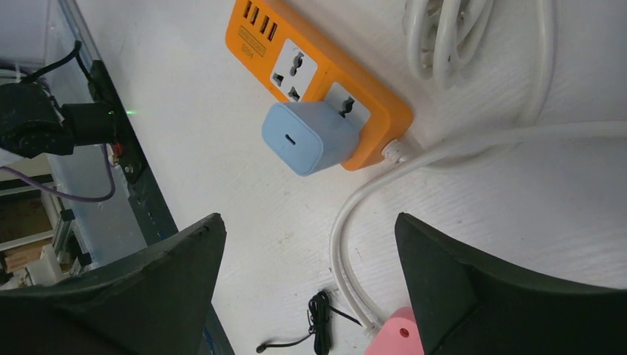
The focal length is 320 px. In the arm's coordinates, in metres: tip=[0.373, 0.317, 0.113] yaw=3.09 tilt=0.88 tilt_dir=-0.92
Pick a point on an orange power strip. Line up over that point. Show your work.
Orange power strip: at (303, 68)
Spot straight below the gripper: (392, 181)
Offset right in the picture ~ -0.056 m
Offset up in the picture ~ 0.074 m
Picture right, in the arm's axes = (cos(yaw), sin(yaw)) = (cos(3.09), sin(3.09)) = (-0.999, 0.052)
Picture up, in the arm's axes = (-sin(yaw), cos(yaw)) = (-0.052, -0.999)
Move = offset right * picture right + offset up * picture up = -0.056 * (-0.999, 0.052) + 0.074 * (-0.052, -0.999) = (0.052, -0.077) m
Target = tip + move = (0.373, 0.317) + (0.052, -0.077) = (0.425, 0.240) m
Distance to move = sqrt(0.052**2 + (-0.077)**2) = 0.093 m
Lined up before the move (within 0.02 m)? 0.093 >= 0.02, so no
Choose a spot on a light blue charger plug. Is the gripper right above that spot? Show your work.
Light blue charger plug: at (310, 136)
Spot straight below the gripper: (392, 181)
Offset right in the picture ~ -0.018 m
Offset up in the picture ~ 0.035 m
Picture right, in the arm's axes = (cos(yaw), sin(yaw)) = (cos(3.09), sin(3.09)) = (-0.999, 0.052)
Picture up, in the arm's axes = (-sin(yaw), cos(yaw)) = (-0.052, -0.999)
Move = offset right * picture right + offset up * picture up = -0.018 * (-0.999, 0.052) + 0.035 * (-0.052, -0.999) = (0.016, -0.036) m
Target = tip + move = (0.373, 0.317) + (0.016, -0.036) = (0.389, 0.281) m
Distance to move = sqrt(0.016**2 + (-0.036)**2) = 0.039 m
Lined up (within 0.02 m)? 0.039 >= 0.02, so no
